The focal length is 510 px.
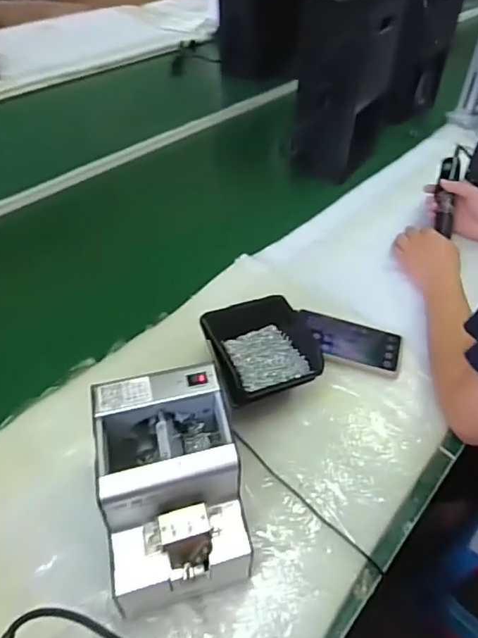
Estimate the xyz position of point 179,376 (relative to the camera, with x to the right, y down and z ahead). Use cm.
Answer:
(-5.9, 5.7, 55.3)

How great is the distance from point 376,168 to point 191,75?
2.488 ft

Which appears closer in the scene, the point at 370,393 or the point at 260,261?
the point at 370,393

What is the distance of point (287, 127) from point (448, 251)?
509 millimetres

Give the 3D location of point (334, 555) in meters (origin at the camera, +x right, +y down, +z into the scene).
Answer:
(0.106, 0.252, 0.571)

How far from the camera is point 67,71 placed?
1.387 metres

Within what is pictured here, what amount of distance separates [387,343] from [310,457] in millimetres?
209

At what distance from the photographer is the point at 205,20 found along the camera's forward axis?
1.733 meters

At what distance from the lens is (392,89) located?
3.851ft

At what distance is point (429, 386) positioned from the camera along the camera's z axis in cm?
71.3

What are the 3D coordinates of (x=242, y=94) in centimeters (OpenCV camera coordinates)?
(1.4, -66.3, 145.5)

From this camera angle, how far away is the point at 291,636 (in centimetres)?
52.7

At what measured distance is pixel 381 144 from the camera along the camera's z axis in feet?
3.863

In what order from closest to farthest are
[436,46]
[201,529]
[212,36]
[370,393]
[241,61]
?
1. [201,529]
2. [370,393]
3. [436,46]
4. [241,61]
5. [212,36]

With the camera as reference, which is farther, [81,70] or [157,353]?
[81,70]

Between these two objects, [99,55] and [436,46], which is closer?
[436,46]

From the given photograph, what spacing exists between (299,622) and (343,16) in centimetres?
89.9

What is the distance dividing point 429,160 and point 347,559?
84.3cm

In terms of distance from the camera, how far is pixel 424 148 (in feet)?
3.726

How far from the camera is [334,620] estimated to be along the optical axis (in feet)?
1.758

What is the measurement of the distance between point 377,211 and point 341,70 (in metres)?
0.276

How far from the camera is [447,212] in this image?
0.928 meters

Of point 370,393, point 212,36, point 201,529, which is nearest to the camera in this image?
point 201,529
